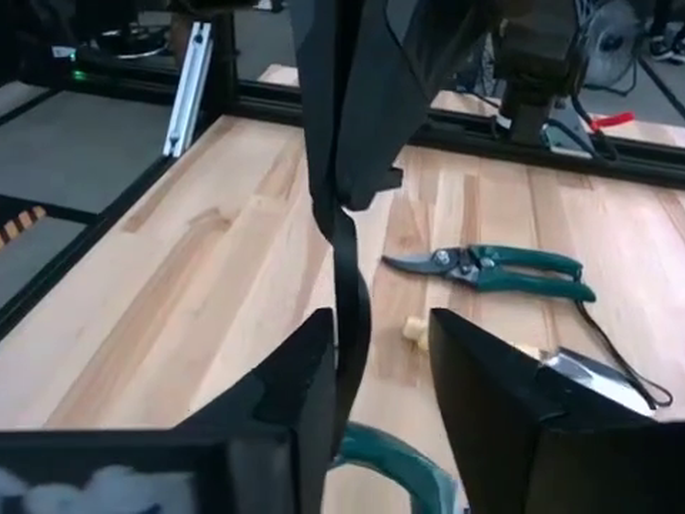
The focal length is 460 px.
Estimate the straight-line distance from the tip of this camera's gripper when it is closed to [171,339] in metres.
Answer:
0.248

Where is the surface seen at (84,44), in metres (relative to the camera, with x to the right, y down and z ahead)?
(-0.336, -0.277, 0.602)

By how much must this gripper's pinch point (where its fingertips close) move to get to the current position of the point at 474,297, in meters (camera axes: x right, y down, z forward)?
(0.093, 0.014, 0.257)

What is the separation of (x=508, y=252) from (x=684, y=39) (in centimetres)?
410.4

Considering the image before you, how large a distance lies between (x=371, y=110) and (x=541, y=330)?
29.5 centimetres

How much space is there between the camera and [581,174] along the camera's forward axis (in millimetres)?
521

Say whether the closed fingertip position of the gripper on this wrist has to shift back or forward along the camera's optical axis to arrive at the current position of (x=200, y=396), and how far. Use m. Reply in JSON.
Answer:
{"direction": "forward", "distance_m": 0.178}

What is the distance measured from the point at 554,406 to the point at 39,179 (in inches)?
87.63

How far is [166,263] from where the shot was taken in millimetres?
373

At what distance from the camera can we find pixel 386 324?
1.116 ft

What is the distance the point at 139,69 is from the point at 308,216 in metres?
0.362

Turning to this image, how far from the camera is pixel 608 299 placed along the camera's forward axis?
374 millimetres

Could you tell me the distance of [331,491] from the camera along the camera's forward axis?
0.820 ft

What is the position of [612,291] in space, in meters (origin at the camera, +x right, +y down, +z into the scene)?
(0.224, 0.029, 0.380)

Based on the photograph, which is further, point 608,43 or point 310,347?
point 608,43

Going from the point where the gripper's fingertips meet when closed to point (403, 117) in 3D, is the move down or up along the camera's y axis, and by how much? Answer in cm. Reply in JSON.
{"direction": "up", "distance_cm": 5.1}

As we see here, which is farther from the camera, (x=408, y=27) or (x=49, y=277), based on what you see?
(x=49, y=277)

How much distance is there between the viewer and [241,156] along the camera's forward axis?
504 millimetres

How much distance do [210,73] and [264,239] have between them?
25.3cm

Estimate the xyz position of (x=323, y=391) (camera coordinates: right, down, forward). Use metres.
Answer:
(-0.003, 0.022, 0.077)

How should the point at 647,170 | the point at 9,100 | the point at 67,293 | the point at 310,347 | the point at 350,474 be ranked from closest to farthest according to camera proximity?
the point at 310,347, the point at 350,474, the point at 67,293, the point at 647,170, the point at 9,100

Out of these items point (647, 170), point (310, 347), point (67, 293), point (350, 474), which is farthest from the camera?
point (647, 170)

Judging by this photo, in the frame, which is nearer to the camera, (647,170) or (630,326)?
(630,326)

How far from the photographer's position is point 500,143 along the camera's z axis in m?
0.528

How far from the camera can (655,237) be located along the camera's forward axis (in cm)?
44.0

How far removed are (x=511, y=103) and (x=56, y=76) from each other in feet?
1.875

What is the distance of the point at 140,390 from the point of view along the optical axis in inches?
11.30
